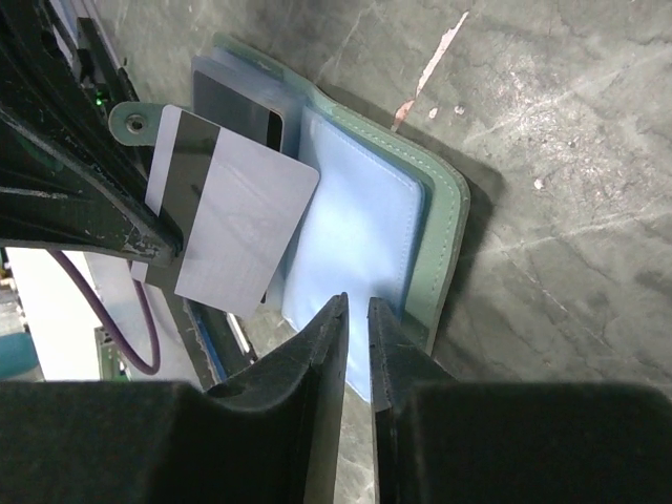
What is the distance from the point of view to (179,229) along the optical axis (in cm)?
18.0

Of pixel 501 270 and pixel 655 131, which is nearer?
pixel 655 131

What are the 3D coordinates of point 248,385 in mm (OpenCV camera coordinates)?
(-15, 23, 78)

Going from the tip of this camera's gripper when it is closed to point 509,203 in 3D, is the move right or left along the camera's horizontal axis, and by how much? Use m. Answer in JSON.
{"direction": "right", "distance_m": 0.035}

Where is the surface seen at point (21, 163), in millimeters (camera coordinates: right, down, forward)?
(-103, -29, 158)

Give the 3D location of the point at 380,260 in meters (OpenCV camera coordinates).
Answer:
(0.014, 0.003, 0.141)

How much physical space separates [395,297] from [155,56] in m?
0.246

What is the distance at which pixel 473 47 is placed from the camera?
0.107 metres

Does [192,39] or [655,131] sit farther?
[192,39]

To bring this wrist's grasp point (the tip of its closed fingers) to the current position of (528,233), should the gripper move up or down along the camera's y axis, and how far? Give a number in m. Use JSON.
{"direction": "up", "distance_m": 0.022}

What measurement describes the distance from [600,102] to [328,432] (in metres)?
0.086

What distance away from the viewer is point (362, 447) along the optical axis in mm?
196

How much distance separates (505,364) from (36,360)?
2.878m

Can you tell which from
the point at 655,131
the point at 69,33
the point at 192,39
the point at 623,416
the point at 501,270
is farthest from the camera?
the point at 69,33

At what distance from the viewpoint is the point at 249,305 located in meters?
0.202

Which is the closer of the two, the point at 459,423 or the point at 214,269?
the point at 459,423

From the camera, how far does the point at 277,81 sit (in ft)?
0.569

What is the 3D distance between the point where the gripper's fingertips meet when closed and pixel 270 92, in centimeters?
8.2

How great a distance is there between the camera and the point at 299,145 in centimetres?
16.4

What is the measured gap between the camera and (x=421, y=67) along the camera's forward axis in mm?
121

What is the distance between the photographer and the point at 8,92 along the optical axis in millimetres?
140

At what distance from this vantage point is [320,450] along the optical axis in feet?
0.266

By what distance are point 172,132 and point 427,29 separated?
8.9 centimetres

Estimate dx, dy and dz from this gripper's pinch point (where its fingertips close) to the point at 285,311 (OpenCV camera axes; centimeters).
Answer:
(-2.9, 0.8, 5.4)

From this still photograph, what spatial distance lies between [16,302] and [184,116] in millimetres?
3153

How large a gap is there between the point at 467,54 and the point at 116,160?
12.6 cm

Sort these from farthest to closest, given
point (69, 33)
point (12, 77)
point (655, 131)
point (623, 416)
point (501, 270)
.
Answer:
point (69, 33)
point (12, 77)
point (501, 270)
point (655, 131)
point (623, 416)
